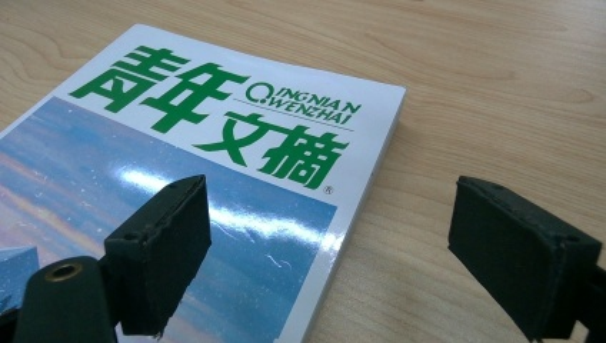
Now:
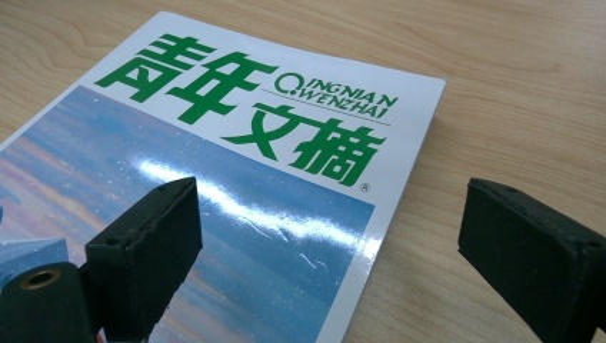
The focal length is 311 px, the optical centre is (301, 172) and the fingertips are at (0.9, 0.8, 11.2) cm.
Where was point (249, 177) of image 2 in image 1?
[219, 183]
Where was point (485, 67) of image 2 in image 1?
[446, 75]
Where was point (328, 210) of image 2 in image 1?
[293, 212]
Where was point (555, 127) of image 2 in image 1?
[509, 131]
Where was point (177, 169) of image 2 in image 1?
[150, 176]
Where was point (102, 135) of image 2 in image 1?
[76, 145]
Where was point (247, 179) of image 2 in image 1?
[218, 184]
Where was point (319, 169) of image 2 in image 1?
[286, 173]
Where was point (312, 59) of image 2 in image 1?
[282, 69]
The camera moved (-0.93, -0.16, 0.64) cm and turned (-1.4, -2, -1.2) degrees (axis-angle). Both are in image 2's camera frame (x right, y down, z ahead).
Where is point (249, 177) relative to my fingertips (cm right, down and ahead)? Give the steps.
In image 1: (219, 183)
Lens distortion: small
Corrected for the turn = (219, 183) rotated by (1.4, 2, 1.2) degrees = (230, 174)
Parallax in x = 230 − 249 = -19 px
Pixels from centre = 230 − 301 = -71 px
Depth = (focal length × move right − pixels from centre × move ahead) ÷ parallax = (311 × (-0.93) − (-71) × 0.64) ÷ (-19) = (-289.23 − (-45.44)) ÷ (-19) = -243.79 ÷ (-19) = 12.8 cm
Right of the camera = (x − centre x) × depth ÷ focal length = (249 − 301) × 12.8 ÷ 311 = -2.1 cm
Down from the camera = (y − centre y) × depth ÷ focal length = (177 − 172) × 12.8 ÷ 311 = 0.2 cm
Offset = (right, down, depth) − fingertips = (-2.1, 0.2, 12.8) − (0.9, 0.8, 11.2) = (-3.0, -0.6, 1.6) cm
Would closing now pinch that exact spot? no
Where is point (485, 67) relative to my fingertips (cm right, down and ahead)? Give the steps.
In image 1: (446, 75)
Lens distortion: small
Corrected for the turn = (446, 75) rotated by (1.4, 2, 1.2) degrees = (463, 68)
Parallax in x = 463 − 485 = -22 px
Pixels from centre = 463 − 301 = 162 px
Depth = (focal length × move right − pixels from centre × move ahead) ÷ parallax = (311 × (-0.93) − 162 × 0.64) ÷ (-22) = (-289.23 − 103.68) ÷ (-22) = -392.91 ÷ (-22) = 17.9 cm
Right of the camera = (x − centre x) × depth ÷ focal length = (485 − 301) × 17.9 ÷ 311 = 10.6 cm
Down from the camera = (y − centre y) × depth ÷ focal length = (67 − 172) × 17.9 ÷ 311 = -6.0 cm
Offset = (right, down, depth) − fingertips = (10.6, -6.0, 17.9) − (0.9, 0.8, 11.2) = (9.7, -6.8, 6.7) cm
Would closing now pinch that exact spot? no
